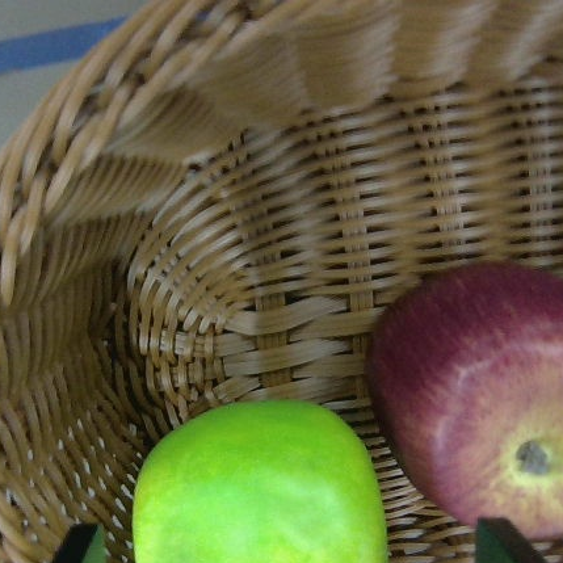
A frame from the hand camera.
From the viewpoint of this photo, the green apple at pixel [259, 524] is 15.8 cm away.
The TCP must translate sideways to align with the red apple at pixel [509, 387], by 5.7 cm right.
The alignment correction needed for the green apple at pixel [259, 524] in the end effector's frame is 0.7 cm left and 0.3 cm up.
The z-distance from the camera to the red apple at pixel [509, 387] is 15.7 cm.
